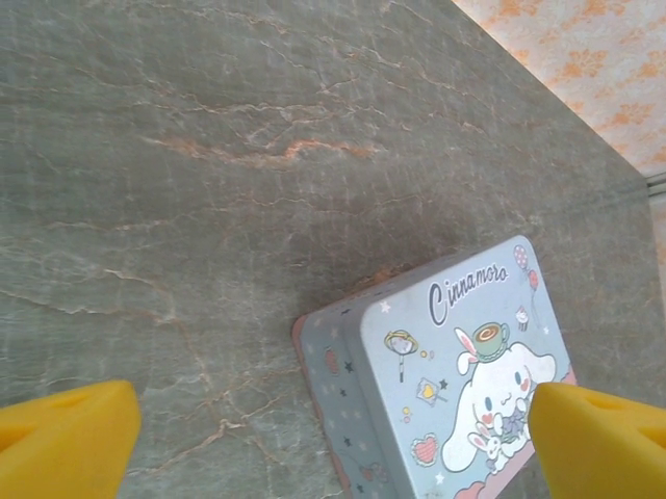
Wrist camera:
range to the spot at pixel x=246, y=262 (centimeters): 25.2
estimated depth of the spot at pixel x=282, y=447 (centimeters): 24.1
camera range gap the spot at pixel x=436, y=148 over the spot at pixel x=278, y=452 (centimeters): 14.5
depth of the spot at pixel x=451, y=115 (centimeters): 40.8
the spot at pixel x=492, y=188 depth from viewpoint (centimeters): 42.3
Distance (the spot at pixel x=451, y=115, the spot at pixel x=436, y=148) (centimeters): 5.0
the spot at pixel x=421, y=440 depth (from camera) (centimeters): 20.5
